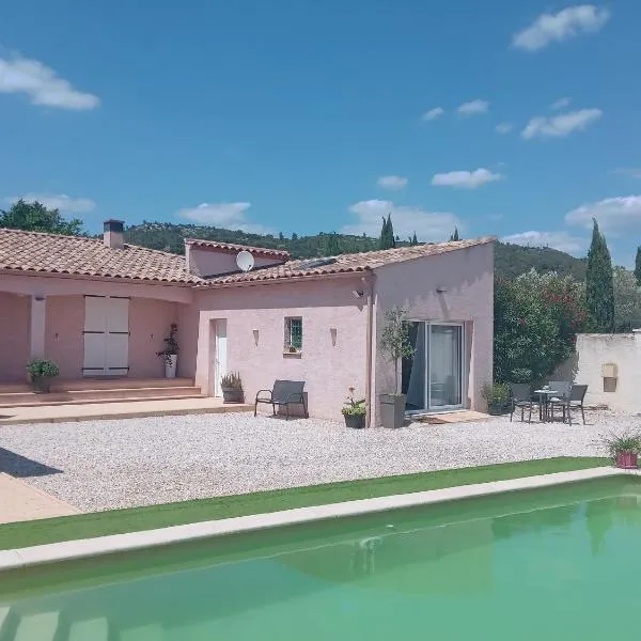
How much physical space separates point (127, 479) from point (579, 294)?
16.9m

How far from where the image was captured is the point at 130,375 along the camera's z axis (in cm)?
2128

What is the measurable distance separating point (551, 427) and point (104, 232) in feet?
54.7

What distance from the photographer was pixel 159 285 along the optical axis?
67.3 feet

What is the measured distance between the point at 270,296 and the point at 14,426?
7115 millimetres

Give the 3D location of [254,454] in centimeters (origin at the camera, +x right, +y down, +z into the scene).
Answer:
(-118, 241, 1198)

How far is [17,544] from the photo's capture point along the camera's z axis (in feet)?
21.3

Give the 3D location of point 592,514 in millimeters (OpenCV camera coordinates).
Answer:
(3830, 2732, 9406)

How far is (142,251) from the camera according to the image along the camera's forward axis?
2453cm

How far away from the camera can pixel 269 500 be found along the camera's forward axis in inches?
332

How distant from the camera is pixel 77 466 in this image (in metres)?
10.6

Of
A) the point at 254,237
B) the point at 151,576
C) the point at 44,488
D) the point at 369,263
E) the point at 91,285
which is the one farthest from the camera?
the point at 254,237

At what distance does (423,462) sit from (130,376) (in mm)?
12378

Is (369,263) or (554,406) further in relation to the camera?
(554,406)

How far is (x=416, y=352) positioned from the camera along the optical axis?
17719mm

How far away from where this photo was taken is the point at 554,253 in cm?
6288

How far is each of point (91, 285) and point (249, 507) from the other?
1290cm

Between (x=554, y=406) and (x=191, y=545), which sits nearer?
(x=191, y=545)

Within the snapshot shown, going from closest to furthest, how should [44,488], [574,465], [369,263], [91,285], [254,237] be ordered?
1. [44,488]
2. [574,465]
3. [369,263]
4. [91,285]
5. [254,237]

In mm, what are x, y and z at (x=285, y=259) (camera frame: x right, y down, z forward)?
(-1228, -2172, 23609)

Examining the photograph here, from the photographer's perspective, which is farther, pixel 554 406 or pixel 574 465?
pixel 554 406

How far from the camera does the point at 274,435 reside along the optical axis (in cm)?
1423

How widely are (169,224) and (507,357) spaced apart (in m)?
53.0
